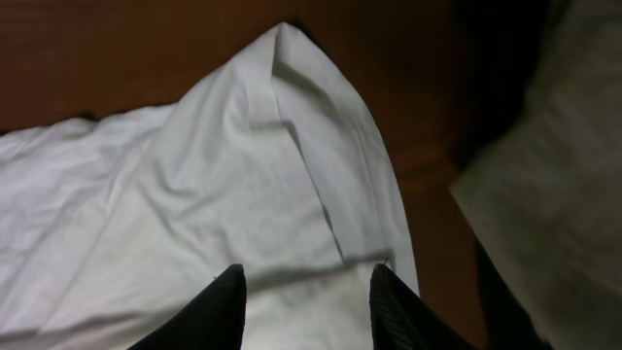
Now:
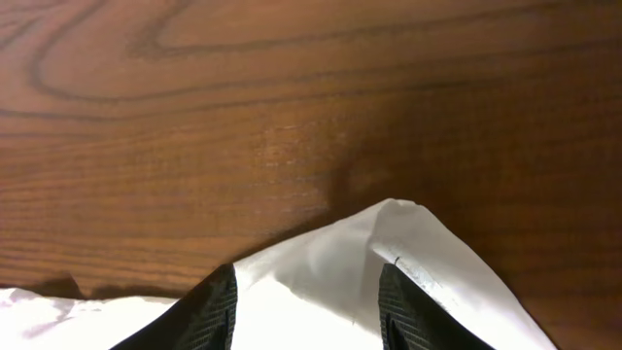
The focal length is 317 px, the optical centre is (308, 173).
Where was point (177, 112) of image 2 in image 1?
out of view
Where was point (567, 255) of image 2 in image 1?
[359, 53]
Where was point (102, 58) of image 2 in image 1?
out of view
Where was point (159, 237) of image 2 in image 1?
[156, 76]
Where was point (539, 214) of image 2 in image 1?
[349, 37]
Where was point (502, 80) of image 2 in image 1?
out of view
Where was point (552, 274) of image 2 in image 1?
[354, 62]
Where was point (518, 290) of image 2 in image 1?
[342, 70]
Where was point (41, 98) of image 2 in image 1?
out of view
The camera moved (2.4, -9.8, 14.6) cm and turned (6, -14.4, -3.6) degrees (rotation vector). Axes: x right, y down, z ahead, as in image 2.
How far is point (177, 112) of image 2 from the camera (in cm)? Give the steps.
Same point in image 1: out of view, so can't triangulate
Estimated depth ≈ 17.5 cm
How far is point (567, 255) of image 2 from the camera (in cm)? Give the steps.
Same point in image 1: (359, 53)
Lens distortion: small
Corrected for the turn = (359, 53) rotated by (-6, 14.4, 3.6) degrees = (450, 88)
Parallax in y = 88 − 255 = -167 px
Pixels from centre = 88 − 173 = -85 px
Depth = (focal length × move down − pixels from centre × move ahead) ÷ parallax = (317 × (-9.8) − (-85) × 14.6) ÷ (-167) = (-3106.6 − (-1241)) ÷ (-167) = -1865.6 ÷ (-167) = 11.2 cm
